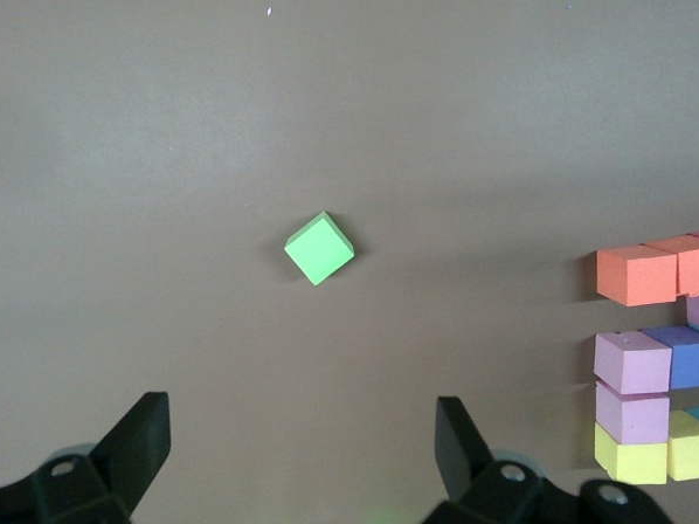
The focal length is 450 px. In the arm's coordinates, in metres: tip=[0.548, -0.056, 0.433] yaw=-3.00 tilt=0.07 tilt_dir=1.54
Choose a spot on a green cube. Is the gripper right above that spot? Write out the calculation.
Green cube: at (319, 248)
Spot straight below the gripper: (327, 250)
Gap right in the image: about -0.010 m
Gap up in the image: about 0.002 m
Image right, in the arm's axes = (cos(yaw), sin(yaw)) = (cos(-3.00), sin(-3.00)) = (-0.990, -0.141)
Image up, in the arm's axes = (-sin(yaw), cos(yaw)) = (0.141, -0.990)
Move = gap right * image right + gap up * image up = -0.010 * (-0.990, -0.141) + 0.002 * (0.141, -0.990) = (0.010, -0.001) m
New position = tip + move = (0.548, -0.056) + (0.010, -0.001) = (0.558, -0.057) m
Length of the move = sqrt(0.010^2 + (-0.001)^2) = 0.010 m
Lined up (within 0.02 m)? 0.010 < 0.02, so yes
